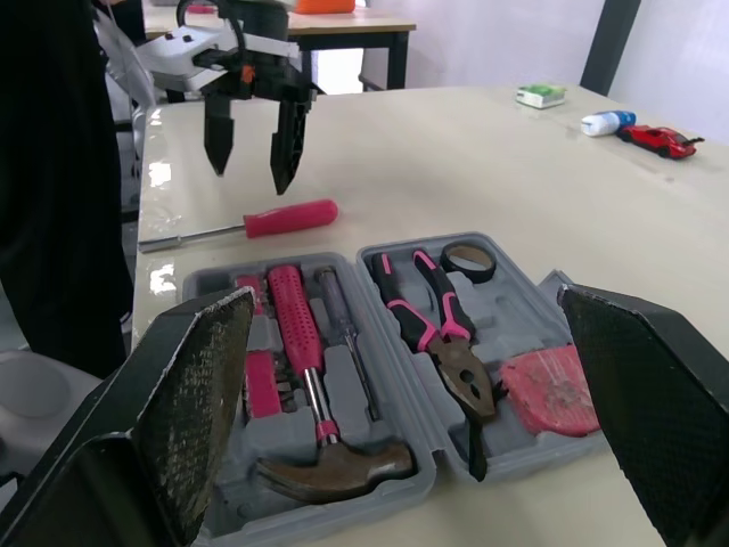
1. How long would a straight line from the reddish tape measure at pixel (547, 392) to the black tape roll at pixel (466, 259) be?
About 0.133 m
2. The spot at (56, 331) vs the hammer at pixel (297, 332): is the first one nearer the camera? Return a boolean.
False
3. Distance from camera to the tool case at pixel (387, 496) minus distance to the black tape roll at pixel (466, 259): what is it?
About -0.148 m
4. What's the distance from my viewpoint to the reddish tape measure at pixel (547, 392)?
About 0.250 m
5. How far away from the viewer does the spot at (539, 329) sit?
About 0.295 m
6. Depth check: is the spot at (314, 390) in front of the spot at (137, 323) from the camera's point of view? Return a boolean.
True
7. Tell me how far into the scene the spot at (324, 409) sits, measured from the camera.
About 0.243 m
